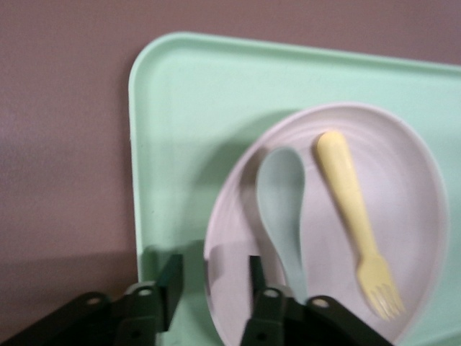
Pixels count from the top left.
[request] Using the camera on my hand, how far up or down is the plate seen at (418, 195) from where I point? Report lengths in meters. Roughly is fine. Number only. Use signs: + is down.
[reply] -0.04
[request] I need to center on the plate seen at (418, 195). Shift left or right?
[reply] right
[request] From the tips of the fingers, how far forward along the approach axis is the plate seen at (418, 195)? Report lengths in meters. Roughly is fine. Number only.
[reply] 0.07
